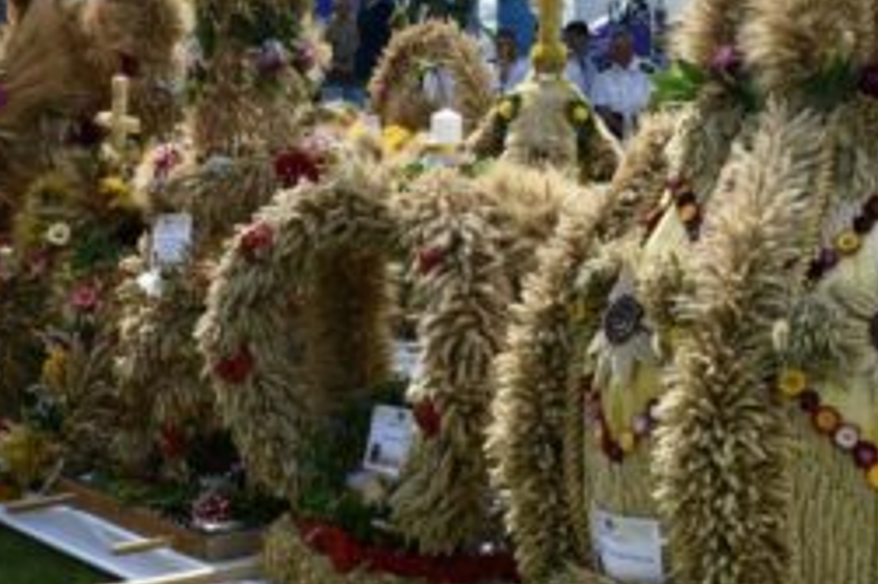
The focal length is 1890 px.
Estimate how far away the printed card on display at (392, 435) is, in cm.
567.2
